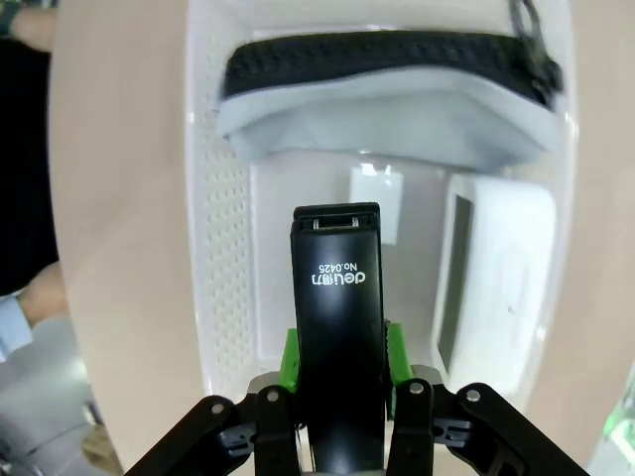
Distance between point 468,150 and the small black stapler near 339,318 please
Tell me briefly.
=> ~0.141 m
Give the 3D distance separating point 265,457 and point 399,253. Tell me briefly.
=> Looks like 0.199 m.
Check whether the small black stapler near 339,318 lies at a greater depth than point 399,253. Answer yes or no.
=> no
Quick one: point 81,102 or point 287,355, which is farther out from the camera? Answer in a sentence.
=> That would be point 81,102.
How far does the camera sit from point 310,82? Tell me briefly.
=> 0.147 m or so.
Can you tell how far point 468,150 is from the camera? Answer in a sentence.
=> It's 0.194 m away.
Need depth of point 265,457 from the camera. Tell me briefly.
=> Roughly 0.080 m.
